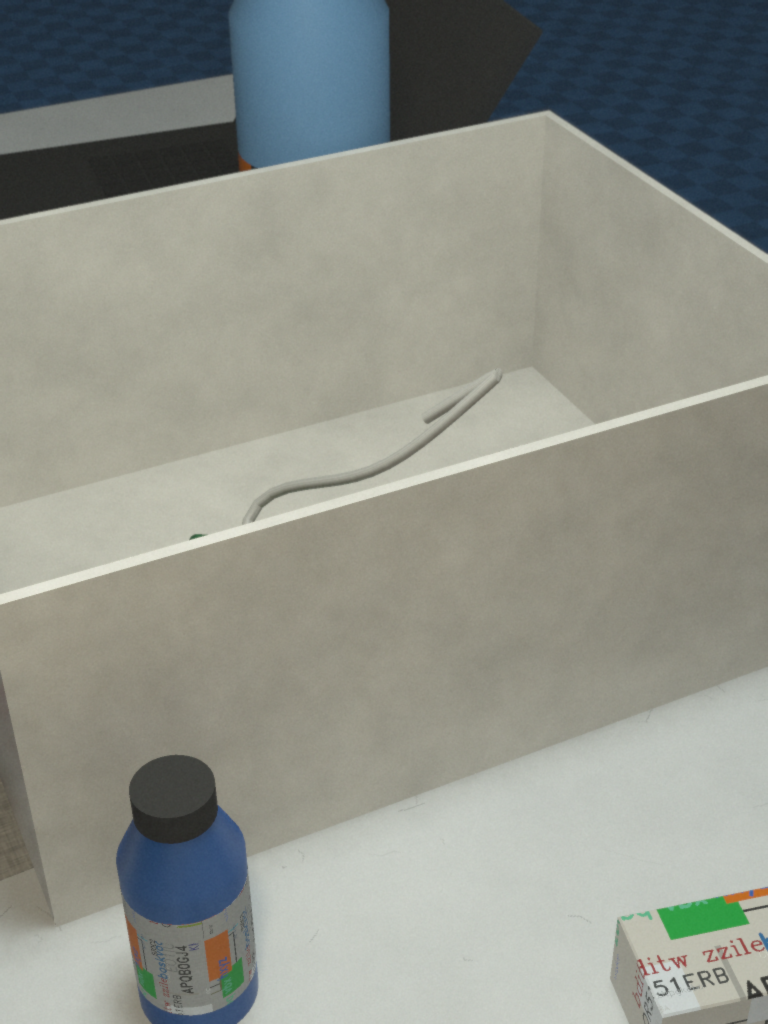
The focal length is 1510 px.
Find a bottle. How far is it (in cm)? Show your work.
Location: (187, 897)
Endpoints: (122, 897), (249, 884)
Span in the image = √((249 - 122)² + (897 - 884)²) = 128 px
Physical span ≈ 4.5 cm
Distance from the camera = focal length × physical span / span in the image = 1510 × 4.5 / 128 = 53.1 cm
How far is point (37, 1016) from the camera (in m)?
0.585
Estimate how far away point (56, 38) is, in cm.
363.8
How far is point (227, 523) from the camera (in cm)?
83.5
